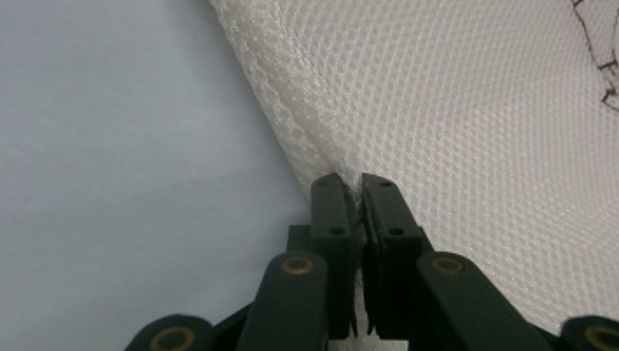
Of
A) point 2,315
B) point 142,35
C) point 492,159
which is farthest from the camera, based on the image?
point 492,159

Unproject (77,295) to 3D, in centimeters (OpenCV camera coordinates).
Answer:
(-5.8, 3.0, 9.5)

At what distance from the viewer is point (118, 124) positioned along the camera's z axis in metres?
0.109

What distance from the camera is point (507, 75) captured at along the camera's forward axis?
0.179 meters

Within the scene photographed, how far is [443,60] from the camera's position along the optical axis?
0.535 ft

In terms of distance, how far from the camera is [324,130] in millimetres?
107

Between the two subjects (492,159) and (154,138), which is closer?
(154,138)

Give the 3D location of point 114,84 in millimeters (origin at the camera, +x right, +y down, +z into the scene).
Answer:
(-57, -27, 112)

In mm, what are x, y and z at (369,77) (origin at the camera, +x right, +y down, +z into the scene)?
(22, -36, 139)

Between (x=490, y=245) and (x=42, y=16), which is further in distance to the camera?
(x=490, y=245)

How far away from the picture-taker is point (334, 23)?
134mm

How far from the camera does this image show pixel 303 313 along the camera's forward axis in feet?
0.193

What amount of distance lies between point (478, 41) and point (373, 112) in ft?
0.256

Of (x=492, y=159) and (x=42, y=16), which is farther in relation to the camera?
(x=492, y=159)

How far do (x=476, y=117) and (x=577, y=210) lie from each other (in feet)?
0.222

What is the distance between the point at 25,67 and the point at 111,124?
2.7 centimetres

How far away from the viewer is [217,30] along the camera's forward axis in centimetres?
11.1

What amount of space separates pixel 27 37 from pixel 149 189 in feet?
0.179

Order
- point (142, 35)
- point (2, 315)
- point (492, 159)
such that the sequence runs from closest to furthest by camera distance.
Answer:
point (2, 315)
point (142, 35)
point (492, 159)

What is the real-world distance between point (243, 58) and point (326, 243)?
0.060 meters

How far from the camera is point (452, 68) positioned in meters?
0.165

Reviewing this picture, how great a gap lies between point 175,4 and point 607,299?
214 millimetres

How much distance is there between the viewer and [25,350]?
3.47 inches
